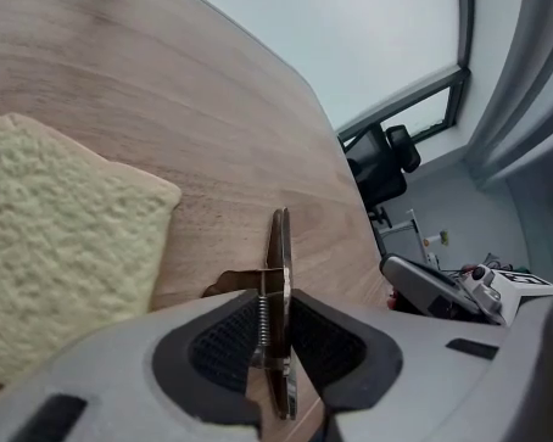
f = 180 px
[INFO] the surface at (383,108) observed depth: 1.140 m
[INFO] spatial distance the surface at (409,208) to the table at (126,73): 3.308 m
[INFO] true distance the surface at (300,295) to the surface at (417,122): 2.174 m
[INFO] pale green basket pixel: no pale green basket in this image
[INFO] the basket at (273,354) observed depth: basket not visible
